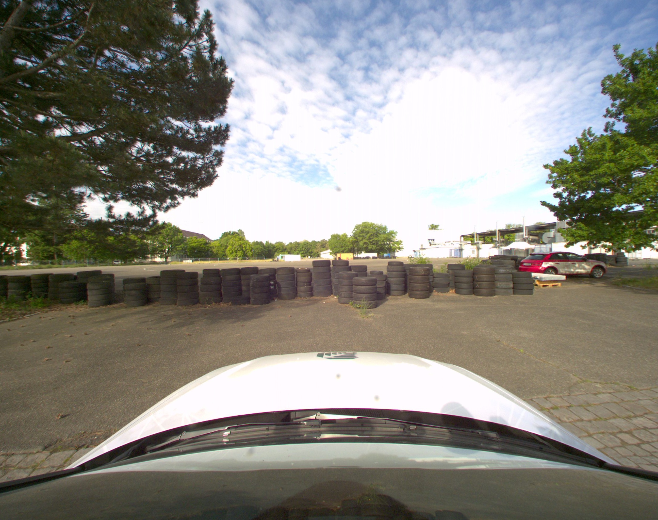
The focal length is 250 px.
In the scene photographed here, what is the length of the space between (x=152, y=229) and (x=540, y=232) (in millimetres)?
70969

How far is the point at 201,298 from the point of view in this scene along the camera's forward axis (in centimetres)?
835

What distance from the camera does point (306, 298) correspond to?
8.68m

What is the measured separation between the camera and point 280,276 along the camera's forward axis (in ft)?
28.1

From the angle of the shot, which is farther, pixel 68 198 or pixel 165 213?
pixel 165 213

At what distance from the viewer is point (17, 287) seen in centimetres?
939

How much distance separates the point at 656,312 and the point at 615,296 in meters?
2.44

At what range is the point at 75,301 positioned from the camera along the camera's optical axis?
351 inches

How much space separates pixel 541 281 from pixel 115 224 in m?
18.5

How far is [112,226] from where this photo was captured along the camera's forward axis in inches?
415

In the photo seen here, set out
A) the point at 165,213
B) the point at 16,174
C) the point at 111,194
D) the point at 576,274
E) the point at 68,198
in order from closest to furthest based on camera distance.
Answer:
the point at 16,174 → the point at 68,198 → the point at 111,194 → the point at 165,213 → the point at 576,274

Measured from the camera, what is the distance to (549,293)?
887 cm

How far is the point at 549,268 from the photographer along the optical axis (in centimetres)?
1287

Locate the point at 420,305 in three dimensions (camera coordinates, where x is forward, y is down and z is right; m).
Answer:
(7.08, 1.32, 2.50)

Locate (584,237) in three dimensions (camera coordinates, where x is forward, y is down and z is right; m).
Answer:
(9.65, -0.82, 9.82)

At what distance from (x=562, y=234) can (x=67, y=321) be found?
55.8 ft

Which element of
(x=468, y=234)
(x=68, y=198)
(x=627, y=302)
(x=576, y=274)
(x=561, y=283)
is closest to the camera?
(x=68, y=198)

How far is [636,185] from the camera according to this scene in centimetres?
790

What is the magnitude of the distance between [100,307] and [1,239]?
3043 millimetres

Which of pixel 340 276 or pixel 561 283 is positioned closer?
pixel 340 276

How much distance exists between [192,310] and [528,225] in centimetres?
6664

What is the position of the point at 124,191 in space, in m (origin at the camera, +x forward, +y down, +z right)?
(5.81, -1.56, -4.95)

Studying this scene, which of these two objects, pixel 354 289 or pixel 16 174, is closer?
pixel 16 174
